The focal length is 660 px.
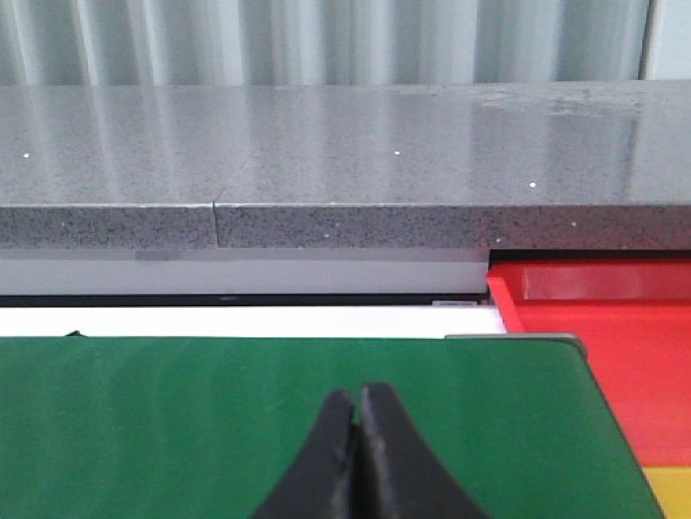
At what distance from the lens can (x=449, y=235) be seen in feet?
1.721

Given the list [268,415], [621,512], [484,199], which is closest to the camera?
[621,512]

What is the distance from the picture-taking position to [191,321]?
555mm

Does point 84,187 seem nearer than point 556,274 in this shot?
No

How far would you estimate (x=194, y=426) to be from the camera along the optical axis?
1.029 feet

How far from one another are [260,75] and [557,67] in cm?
43.9

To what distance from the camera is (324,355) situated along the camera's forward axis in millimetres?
366

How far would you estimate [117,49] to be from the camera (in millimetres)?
998

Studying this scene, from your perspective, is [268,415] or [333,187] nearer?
[268,415]

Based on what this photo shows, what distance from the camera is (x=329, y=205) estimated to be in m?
0.525

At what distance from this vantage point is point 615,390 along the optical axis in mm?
432

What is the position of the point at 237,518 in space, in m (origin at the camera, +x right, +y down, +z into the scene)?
(-0.042, 0.100, 0.259)

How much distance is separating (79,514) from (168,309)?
32.1 centimetres

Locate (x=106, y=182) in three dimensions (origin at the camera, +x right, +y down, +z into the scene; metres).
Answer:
(-0.211, -0.068, 0.595)

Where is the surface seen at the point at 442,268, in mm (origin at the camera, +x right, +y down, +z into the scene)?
(81, 8, 552)

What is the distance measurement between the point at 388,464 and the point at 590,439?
23.9 cm

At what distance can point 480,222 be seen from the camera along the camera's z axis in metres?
0.518

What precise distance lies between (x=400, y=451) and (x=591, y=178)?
20.86 inches

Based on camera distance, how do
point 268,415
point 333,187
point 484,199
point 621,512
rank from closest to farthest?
1. point 621,512
2. point 268,415
3. point 484,199
4. point 333,187

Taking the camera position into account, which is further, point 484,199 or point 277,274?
point 277,274

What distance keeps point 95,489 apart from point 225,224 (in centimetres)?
28.8

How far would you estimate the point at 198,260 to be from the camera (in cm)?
56.6

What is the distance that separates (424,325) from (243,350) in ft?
0.657
